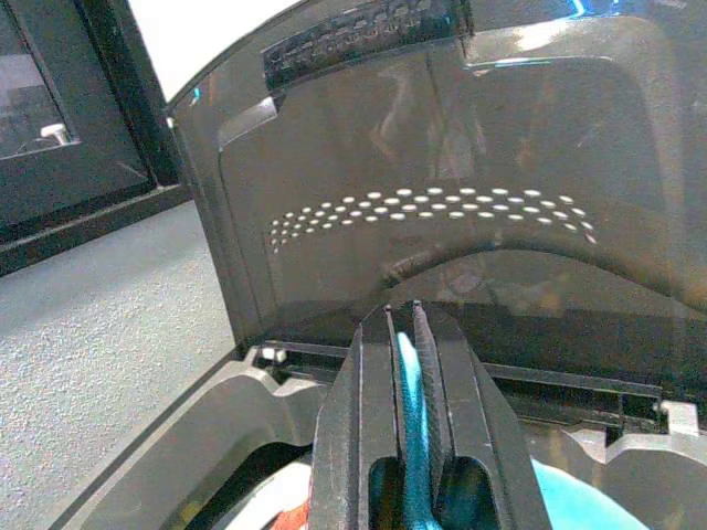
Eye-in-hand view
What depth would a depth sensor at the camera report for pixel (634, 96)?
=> 9.5 in
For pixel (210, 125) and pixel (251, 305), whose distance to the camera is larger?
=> pixel (251, 305)
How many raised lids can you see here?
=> There is one raised lid.
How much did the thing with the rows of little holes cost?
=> Can't tell its price from a photo.
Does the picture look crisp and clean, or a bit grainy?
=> It looks a bit grainy, with soft detail.
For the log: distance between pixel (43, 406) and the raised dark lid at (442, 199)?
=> 17.9 in
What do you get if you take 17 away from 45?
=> 28
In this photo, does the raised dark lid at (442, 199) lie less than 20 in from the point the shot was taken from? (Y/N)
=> Y
